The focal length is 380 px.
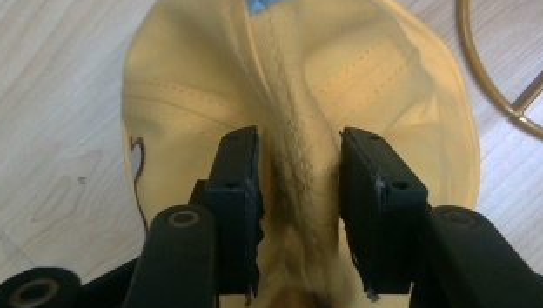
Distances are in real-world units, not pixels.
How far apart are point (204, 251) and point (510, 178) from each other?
205mm

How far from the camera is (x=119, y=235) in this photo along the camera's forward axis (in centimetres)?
22.3

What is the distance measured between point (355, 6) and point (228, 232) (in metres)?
0.113

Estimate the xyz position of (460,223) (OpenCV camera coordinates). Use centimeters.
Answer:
(3.5, 1.3, 7.1)

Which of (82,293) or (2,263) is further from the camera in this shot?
(2,263)

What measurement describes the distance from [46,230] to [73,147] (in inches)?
2.12

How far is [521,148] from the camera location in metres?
0.210

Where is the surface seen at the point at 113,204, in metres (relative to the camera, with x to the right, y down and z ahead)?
(-0.094, 0.030, 0.222)

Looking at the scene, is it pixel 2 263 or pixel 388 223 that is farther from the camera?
pixel 2 263

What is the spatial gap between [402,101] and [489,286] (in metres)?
0.100

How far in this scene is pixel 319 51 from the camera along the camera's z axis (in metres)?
0.135

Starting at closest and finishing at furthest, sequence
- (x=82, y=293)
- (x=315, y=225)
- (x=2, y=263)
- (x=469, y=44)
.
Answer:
(x=82, y=293), (x=315, y=225), (x=469, y=44), (x=2, y=263)

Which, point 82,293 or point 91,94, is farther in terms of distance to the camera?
point 91,94

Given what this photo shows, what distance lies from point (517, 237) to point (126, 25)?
0.253 metres

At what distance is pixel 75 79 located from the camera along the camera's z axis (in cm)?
21.9

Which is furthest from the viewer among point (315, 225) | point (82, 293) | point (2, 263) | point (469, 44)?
point (2, 263)

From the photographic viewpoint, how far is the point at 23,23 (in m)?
0.218

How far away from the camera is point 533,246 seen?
0.699 feet

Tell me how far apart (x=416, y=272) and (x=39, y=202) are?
0.224 metres

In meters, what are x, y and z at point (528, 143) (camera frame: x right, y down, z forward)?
(0.141, -0.006, 0.210)

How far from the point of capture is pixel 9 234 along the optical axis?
22.6 centimetres

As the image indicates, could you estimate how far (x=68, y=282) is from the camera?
0.196ft

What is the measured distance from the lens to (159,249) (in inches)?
2.54
